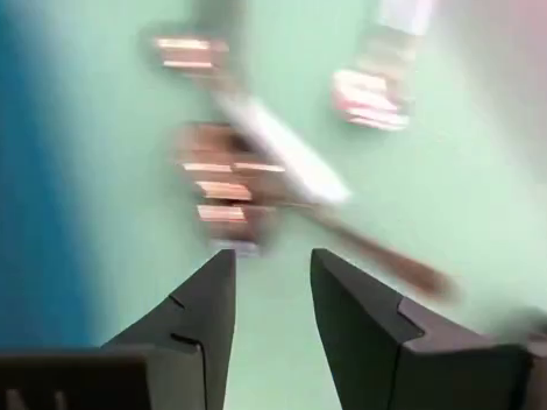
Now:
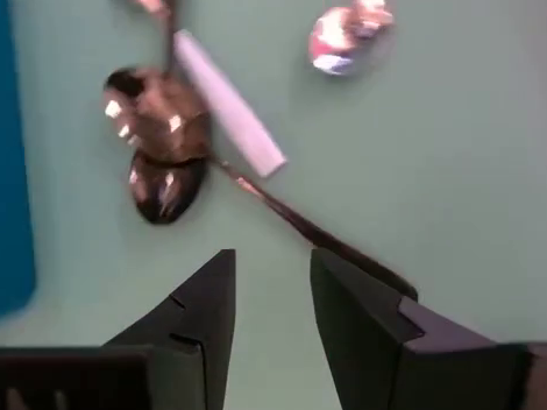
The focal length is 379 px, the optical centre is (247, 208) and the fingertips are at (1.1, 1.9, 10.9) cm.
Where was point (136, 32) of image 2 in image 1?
[179, 92]
